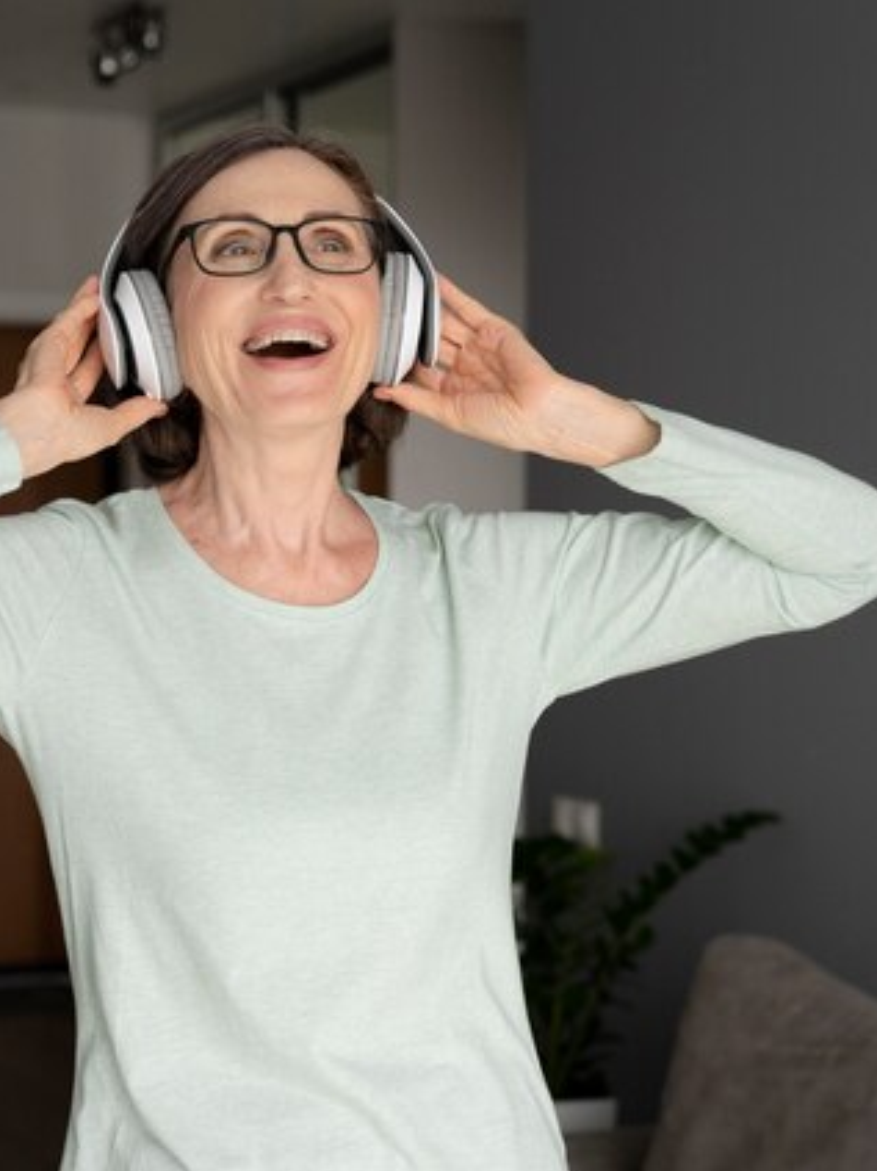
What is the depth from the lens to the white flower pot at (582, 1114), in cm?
373.6
